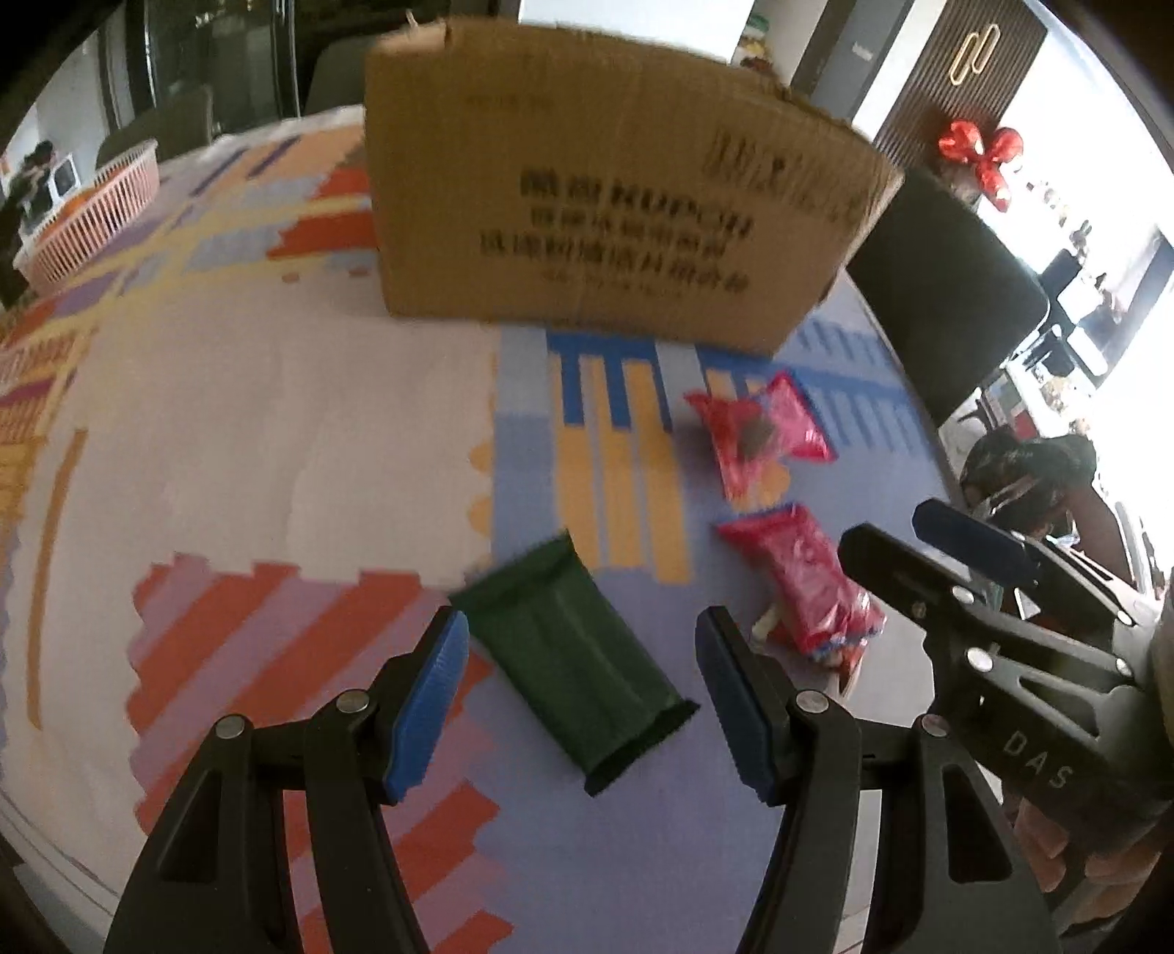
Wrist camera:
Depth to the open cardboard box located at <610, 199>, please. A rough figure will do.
16 cm
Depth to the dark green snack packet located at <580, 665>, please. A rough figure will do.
15 cm
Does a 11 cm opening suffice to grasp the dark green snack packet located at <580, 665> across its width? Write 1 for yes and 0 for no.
1
